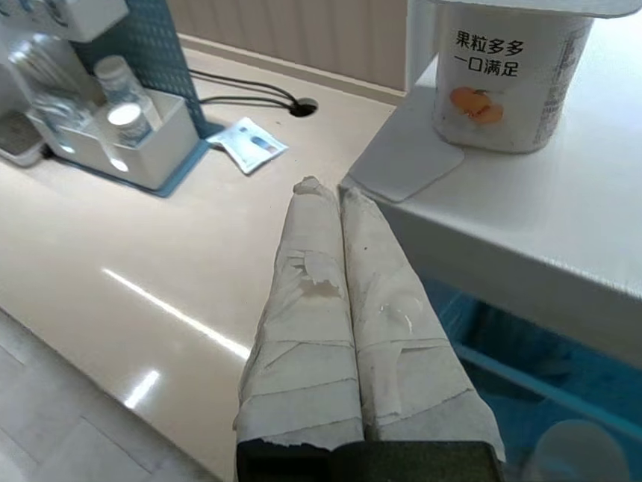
Q1. distance from camera to pixel 114,27, in m?
A1. 0.805

Q2. Give me the depth of pixel 21,442. Answer in m.
A2. 1.500

Q3. Where along the depth axis is pixel 481,75, counting from the camera, in m?
A3. 0.167

Q4. Which of the two, pixel 631,0 or pixel 537,465, is further from the camera?
A4. pixel 537,465

Q5. does pixel 139,301 sit further than 0.41 meters away from the lens
(Y/N)
A5. Y

Q6. Give me the depth of pixel 636,171. Answer in m.
A6. 0.177

Q7. How far are pixel 631,0 and pixel 636,171 from each other, in m?
A7. 0.064

